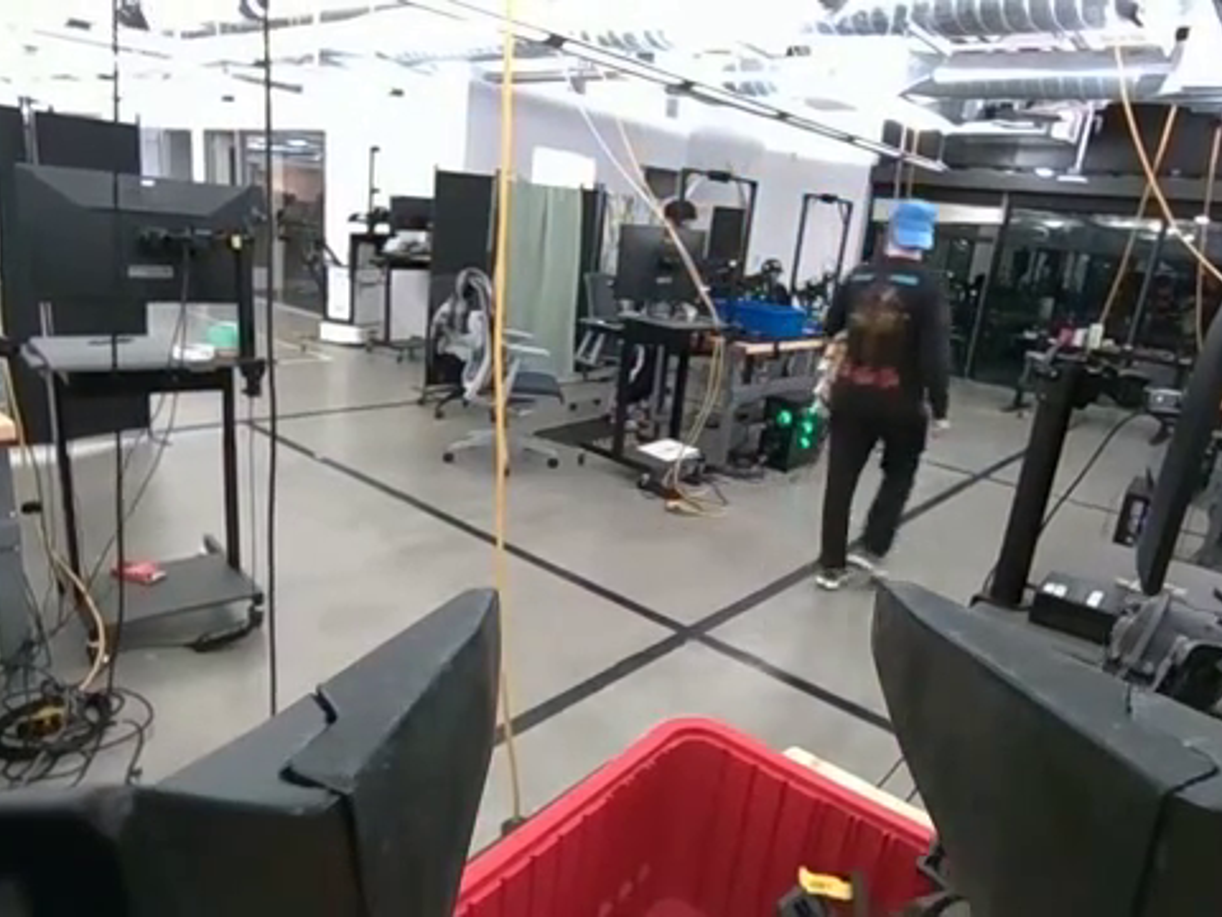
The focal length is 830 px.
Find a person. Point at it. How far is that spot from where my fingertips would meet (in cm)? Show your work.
Where the fingertips would meet: at (686, 611), depth: about 11.0 cm
Person: at (879, 383), depth: about 316.3 cm
Ahead = object depth - fingertip depth = 316.3 - 11.0 = 305.3 cm
Right of the fingertips: about 102.6 cm
Down from the fingertips: about -34.0 cm
Total distance = sqrt(ahead^2 + right^2 + down^2) = sqrt(305.3^2 + 102.6^2 + (-34.0)^2) = 323.9 cm
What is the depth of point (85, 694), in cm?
220.2
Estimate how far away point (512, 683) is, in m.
2.638
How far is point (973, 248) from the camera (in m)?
5.370
